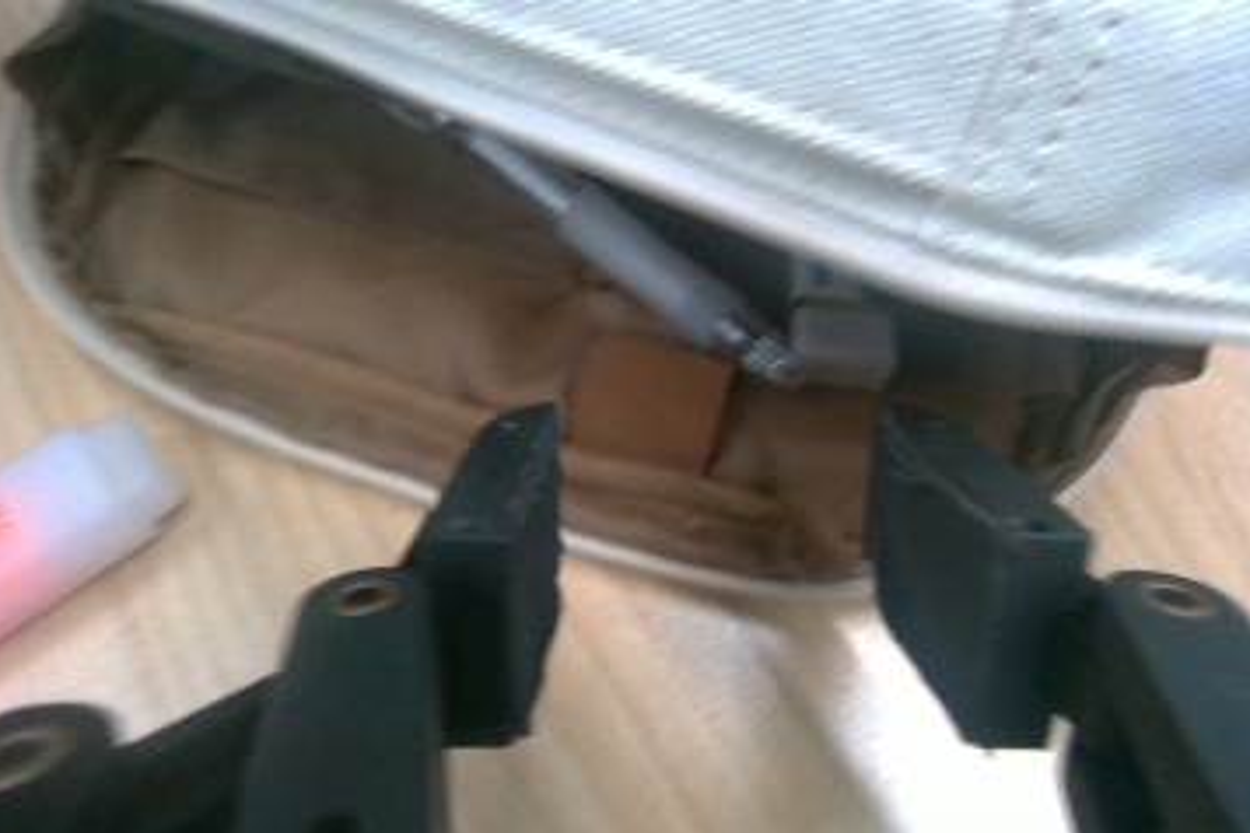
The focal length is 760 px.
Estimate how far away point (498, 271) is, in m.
0.154
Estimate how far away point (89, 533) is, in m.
0.128
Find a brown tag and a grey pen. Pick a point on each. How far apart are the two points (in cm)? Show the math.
Brown tag: pixel (653, 400), depth ≈ 13.2 cm
Grey pen: pixel (646, 264), depth ≈ 14.0 cm
Gap across the image ≈ 2.5 cm
Depth gap = 14.0 - 13.2 = 0.8 cm
Total distance = √(gap across the image² + depth gap²) = √(2.5² + 0.8²) = 2.6 cm
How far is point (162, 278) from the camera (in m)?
0.156
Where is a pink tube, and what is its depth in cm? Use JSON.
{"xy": [15, 540], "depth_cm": 12.5}
